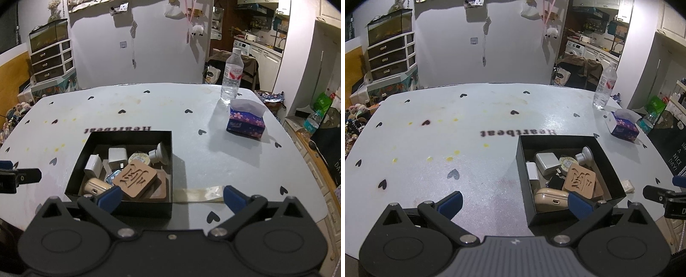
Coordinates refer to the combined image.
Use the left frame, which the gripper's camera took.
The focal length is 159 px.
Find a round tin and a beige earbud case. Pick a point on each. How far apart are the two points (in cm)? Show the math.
Round tin: at (139, 159), depth ≈ 36.0 cm
Beige earbud case: at (96, 188), depth ≈ 27.3 cm
Gap in the image plane ≈ 8.8 cm
Depth gap = 36.0 - 27.3 = 8.7 cm
Distance = √(gap in the image plane² + depth gap²) = √(8.8² + 8.7²) = 12.4 cm
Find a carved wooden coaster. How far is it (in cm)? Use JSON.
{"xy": [135, 179], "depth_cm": 29.9}
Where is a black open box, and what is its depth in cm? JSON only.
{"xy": [79, 168], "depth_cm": 29.0}
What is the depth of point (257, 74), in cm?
115.4
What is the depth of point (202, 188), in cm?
33.1
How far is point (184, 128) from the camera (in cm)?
47.6
